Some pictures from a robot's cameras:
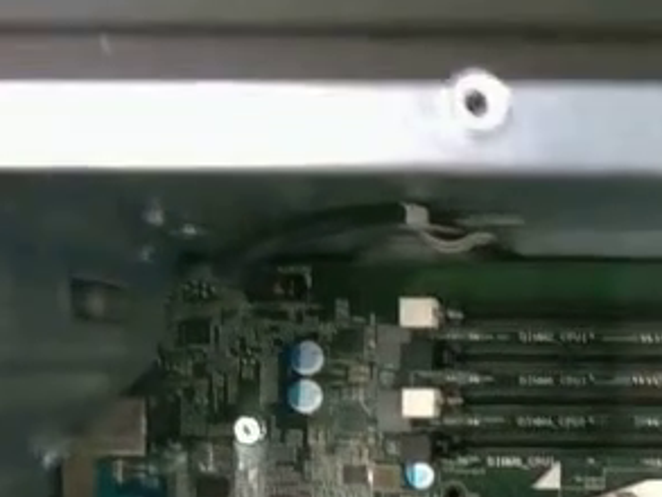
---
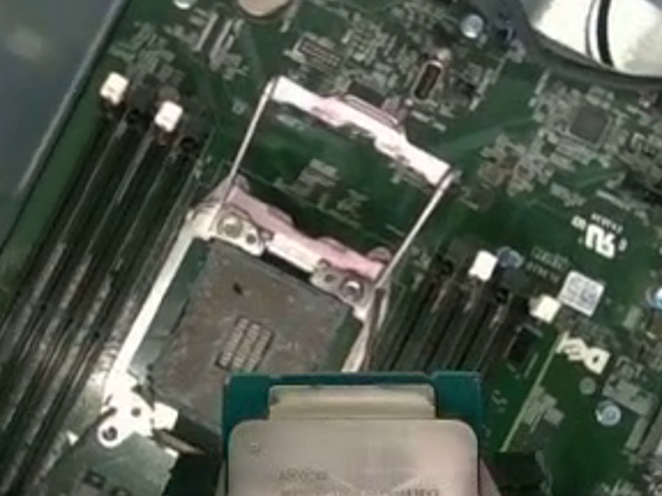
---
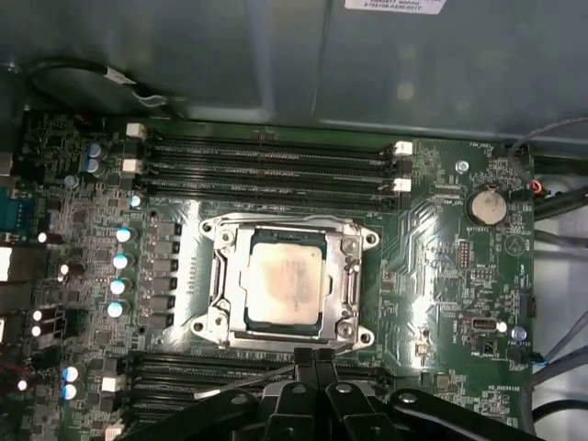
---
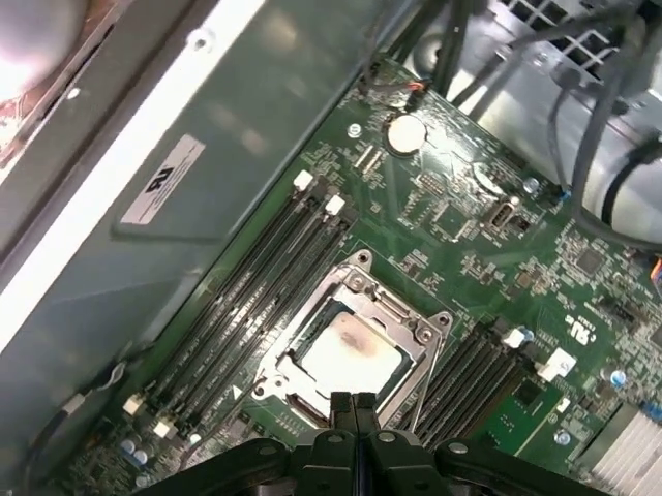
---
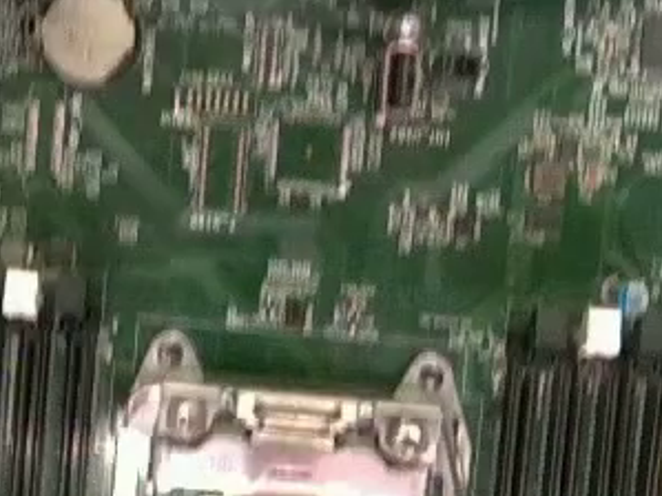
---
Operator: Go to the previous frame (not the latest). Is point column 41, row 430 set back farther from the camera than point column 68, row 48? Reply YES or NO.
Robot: NO.
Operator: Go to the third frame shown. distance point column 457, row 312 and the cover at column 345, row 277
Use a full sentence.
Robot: The segment joining point column 457, row 312 and the cover at column 345, row 277 has a length of 6.8 centimetres.
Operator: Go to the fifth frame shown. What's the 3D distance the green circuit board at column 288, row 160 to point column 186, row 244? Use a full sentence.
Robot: The distance of the green circuit board at column 288, row 160 from point column 186, row 244 is about 2.8 centimetres.
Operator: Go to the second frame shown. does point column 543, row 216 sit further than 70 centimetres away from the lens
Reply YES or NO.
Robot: NO.
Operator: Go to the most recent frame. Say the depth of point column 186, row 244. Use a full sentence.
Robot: From where the picture was taken, point column 186, row 244 is about 18.7 centimetres away.
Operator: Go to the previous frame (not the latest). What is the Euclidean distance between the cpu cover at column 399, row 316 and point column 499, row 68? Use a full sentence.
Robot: Between the cpu cover at column 399, row 316 and point column 499, row 68, the distance is 15.4 centimetres.
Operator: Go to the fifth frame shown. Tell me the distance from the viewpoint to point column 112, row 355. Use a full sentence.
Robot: Looking through the camera, point column 112, row 355 is about 18.7 centimetres away.
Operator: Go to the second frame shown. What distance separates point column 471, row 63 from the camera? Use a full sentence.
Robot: The photo places point column 471, row 63 at a depth of 31.5 centimetres.
